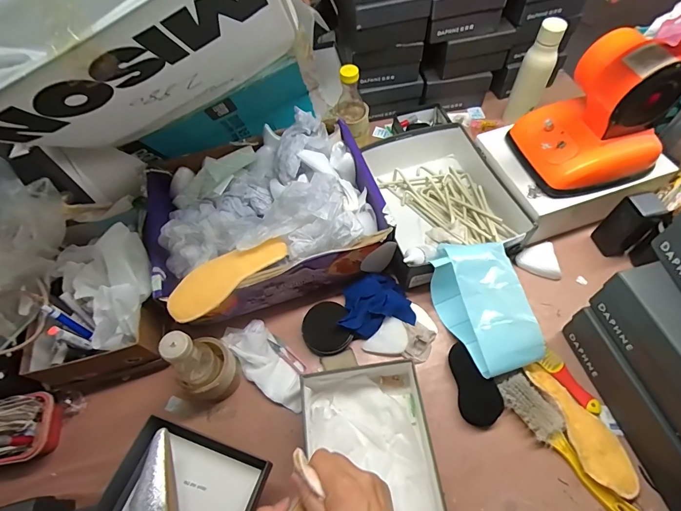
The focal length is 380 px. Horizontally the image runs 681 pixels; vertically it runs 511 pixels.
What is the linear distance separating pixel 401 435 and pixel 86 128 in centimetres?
60.8

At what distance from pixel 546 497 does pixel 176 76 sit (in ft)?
2.478

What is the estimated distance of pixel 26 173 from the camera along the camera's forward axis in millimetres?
718

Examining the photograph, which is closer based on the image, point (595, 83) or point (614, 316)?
point (614, 316)

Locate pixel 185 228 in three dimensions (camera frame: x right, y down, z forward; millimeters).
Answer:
(-245, -43, 602)

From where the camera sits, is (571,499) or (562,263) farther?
(562,263)

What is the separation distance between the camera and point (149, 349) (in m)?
0.626

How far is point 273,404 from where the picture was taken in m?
0.640

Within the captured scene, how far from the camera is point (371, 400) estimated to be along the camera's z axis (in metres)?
0.608

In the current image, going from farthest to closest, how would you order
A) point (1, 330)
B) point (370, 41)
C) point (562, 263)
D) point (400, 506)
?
1. point (370, 41)
2. point (562, 263)
3. point (1, 330)
4. point (400, 506)

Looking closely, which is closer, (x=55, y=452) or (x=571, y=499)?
(x=571, y=499)

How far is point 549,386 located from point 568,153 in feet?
1.311

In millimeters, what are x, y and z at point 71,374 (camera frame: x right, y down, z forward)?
(-426, 188, 603)

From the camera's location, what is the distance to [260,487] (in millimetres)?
507

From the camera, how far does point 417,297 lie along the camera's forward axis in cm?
72.5

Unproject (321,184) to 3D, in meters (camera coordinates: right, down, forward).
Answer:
(-0.032, -0.122, 0.654)

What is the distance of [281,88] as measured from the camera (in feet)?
2.226

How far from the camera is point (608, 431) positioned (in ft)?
1.913

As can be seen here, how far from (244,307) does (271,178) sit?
260mm

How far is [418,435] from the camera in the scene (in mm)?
595

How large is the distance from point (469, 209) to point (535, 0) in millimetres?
469

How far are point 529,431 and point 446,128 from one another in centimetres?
61.5

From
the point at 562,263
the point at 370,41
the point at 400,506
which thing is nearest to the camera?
the point at 400,506
